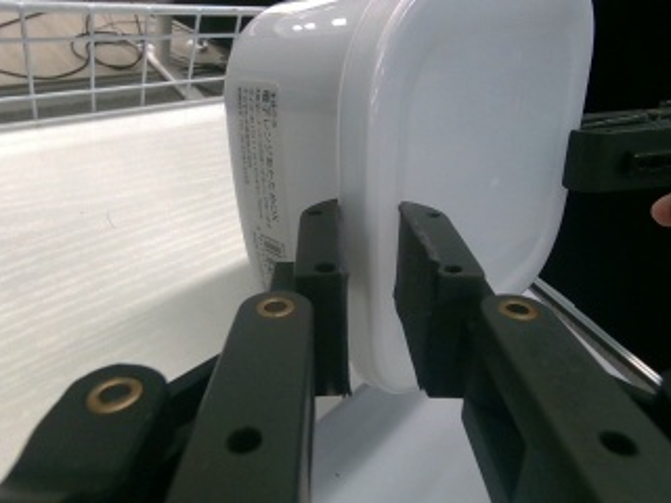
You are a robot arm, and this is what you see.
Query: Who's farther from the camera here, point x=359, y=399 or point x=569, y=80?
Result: Point x=359, y=399.
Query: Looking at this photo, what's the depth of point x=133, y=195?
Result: 45.9 centimeters.
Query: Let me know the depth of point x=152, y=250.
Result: 42.0 centimeters.
